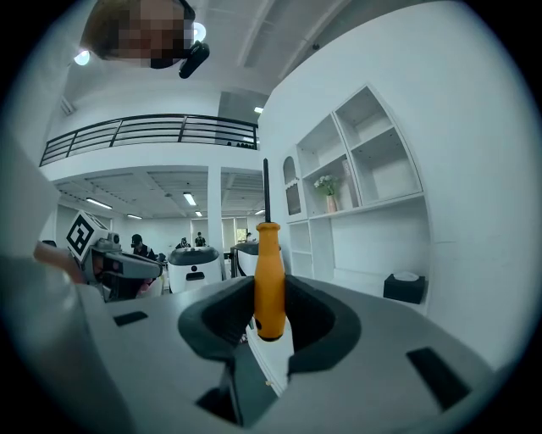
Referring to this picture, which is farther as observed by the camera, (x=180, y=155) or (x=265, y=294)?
(x=180, y=155)

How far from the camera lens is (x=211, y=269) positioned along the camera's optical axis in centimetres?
108.7

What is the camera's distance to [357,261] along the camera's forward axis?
774 mm

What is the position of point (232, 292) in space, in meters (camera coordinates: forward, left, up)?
(0.072, 0.024, -0.049)

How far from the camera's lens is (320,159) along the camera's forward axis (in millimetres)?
1056

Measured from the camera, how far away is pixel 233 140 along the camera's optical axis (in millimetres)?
2264

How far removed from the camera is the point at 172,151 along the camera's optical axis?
5.239 ft

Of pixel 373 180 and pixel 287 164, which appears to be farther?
pixel 287 164

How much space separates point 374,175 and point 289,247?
115.0 centimetres

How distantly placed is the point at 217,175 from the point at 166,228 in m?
4.181

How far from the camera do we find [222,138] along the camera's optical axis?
85.39 inches

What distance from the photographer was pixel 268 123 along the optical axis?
1.952 m

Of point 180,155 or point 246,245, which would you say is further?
point 180,155

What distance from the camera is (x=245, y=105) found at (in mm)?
3033

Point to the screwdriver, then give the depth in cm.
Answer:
(269, 288), 9.3 cm

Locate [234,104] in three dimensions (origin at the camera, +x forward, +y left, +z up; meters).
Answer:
(2.943, 1.055, 3.205)

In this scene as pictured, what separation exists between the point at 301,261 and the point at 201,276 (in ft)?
3.033

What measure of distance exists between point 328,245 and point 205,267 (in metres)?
1.082
